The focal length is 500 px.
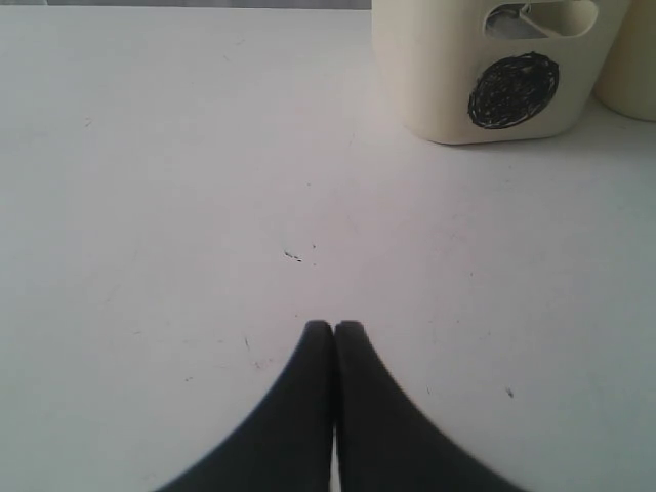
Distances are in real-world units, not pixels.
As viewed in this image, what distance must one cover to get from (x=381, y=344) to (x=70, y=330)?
0.568ft

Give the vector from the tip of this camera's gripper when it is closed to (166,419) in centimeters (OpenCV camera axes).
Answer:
(-7.8, 6.2, 12.3)

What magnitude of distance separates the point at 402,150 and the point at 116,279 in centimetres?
24.1

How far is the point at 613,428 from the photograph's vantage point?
9.33 inches

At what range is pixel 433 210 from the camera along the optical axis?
0.361 meters

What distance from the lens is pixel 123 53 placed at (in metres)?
0.584

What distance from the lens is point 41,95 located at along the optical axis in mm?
506

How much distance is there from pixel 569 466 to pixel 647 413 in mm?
53

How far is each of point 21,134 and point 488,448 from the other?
444 mm

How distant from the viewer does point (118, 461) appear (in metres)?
0.228

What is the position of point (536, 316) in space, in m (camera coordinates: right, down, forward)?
(0.119, 0.053, 0.288)

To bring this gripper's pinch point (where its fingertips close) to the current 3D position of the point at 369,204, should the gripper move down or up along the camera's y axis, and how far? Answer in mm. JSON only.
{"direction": "up", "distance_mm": 46}

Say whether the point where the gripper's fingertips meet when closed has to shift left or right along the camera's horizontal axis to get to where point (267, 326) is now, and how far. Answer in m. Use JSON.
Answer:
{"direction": "left", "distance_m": 0.035}

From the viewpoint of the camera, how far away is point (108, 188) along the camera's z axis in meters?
0.387

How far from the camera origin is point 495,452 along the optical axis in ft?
0.751

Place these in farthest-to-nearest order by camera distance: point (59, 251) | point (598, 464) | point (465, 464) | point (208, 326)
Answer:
point (59, 251)
point (208, 326)
point (598, 464)
point (465, 464)

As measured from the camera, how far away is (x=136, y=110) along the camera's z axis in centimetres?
48.2

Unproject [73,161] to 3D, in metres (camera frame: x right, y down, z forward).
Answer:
(-0.206, -0.050, 0.415)

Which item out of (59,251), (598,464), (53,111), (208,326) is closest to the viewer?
(598,464)

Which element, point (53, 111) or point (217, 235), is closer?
point (217, 235)

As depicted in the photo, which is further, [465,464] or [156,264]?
[156,264]

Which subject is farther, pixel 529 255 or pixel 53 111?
pixel 53 111

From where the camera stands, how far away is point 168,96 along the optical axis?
1.652 ft

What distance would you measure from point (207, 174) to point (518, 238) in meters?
0.235

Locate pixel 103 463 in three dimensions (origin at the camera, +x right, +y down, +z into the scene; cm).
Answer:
(-9.9, 10.7, 22.7)

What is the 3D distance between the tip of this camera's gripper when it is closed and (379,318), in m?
0.171

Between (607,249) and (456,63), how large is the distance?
0.526 ft
